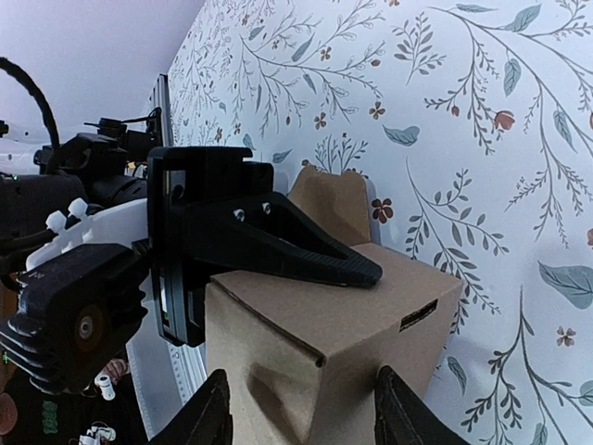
The planar move that aligns the end effector with the box at pixel <301, 348> is 0 centimeters left and 2 centimeters up.
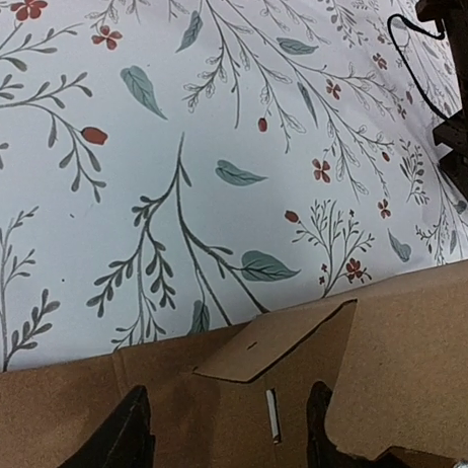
The planar move that aligns the end effector with the floral cloth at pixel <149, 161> is 3 centimeters left and 5 centimeters up.
